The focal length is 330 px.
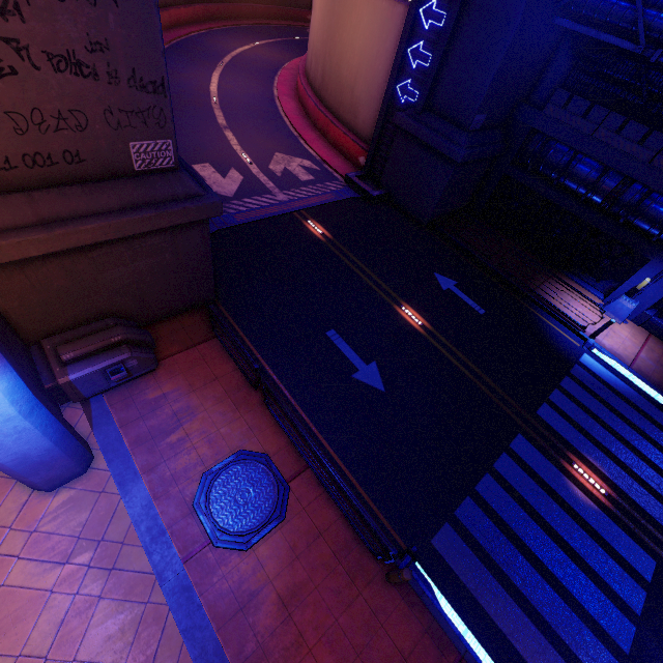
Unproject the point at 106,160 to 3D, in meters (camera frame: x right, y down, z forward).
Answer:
(-4.81, -3.66, 7.07)

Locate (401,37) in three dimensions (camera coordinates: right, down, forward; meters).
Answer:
(3.26, -13.70, 15.46)

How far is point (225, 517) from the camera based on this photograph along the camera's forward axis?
297 inches

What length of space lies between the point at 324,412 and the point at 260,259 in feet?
23.5

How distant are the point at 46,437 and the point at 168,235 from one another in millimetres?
5287

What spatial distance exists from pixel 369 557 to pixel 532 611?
13.7ft

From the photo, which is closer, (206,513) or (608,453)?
(206,513)

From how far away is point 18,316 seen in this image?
772 cm

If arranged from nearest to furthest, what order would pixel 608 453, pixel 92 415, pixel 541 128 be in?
1. pixel 92 415
2. pixel 608 453
3. pixel 541 128

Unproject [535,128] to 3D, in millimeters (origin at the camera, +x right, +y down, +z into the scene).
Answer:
(10257, -10205, 16703)

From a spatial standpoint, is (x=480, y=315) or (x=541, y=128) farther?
(x=541, y=128)

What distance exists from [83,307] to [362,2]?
68.2 ft

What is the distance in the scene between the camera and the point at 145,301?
9750mm

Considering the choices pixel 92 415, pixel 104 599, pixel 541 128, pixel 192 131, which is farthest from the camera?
pixel 192 131

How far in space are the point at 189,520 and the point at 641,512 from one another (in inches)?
515

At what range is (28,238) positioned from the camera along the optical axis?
21.5 ft

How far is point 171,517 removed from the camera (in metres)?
7.43

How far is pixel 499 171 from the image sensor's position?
18172 mm

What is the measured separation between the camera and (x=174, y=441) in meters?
8.44

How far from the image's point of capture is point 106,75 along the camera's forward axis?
20.2 ft

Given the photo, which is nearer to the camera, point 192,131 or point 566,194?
point 566,194

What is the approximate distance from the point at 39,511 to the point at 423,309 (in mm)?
13102

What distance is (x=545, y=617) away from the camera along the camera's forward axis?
311 inches
